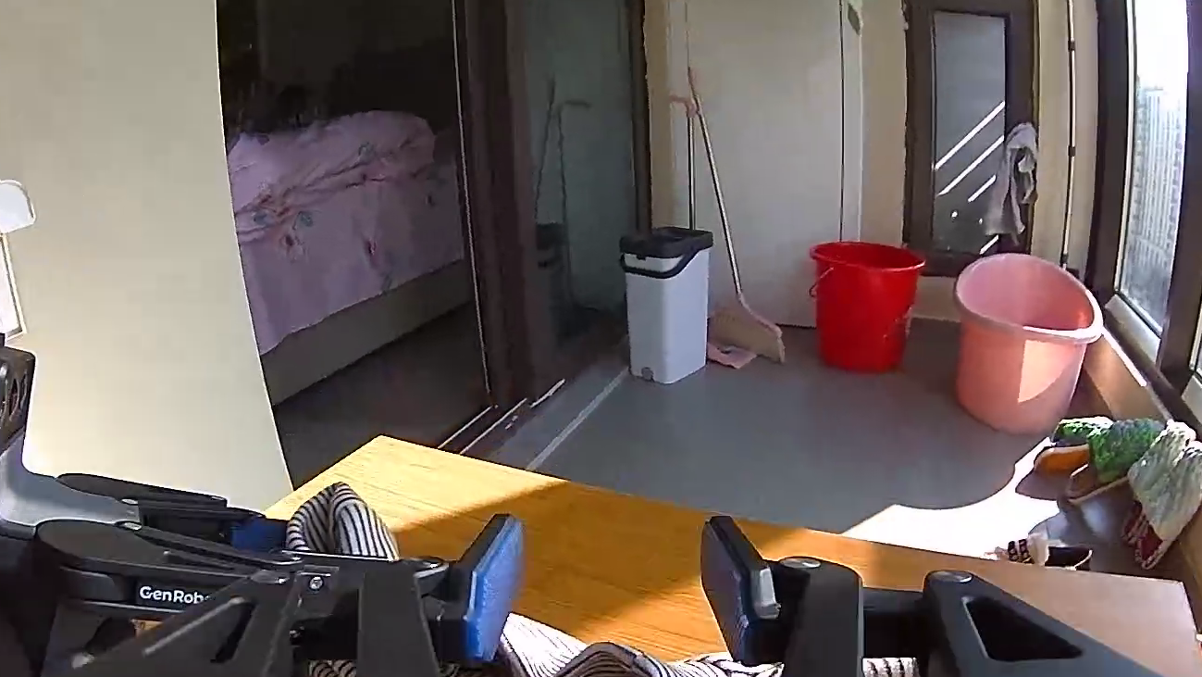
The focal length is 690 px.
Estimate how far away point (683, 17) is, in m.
1.983
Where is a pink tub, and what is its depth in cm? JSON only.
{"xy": [1004, 357], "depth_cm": 147.5}
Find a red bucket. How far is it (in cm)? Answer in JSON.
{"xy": [865, 286], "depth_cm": 180.5}
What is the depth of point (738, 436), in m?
1.619
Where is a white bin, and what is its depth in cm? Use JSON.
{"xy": [664, 265], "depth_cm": 175.5}
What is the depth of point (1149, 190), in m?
1.444
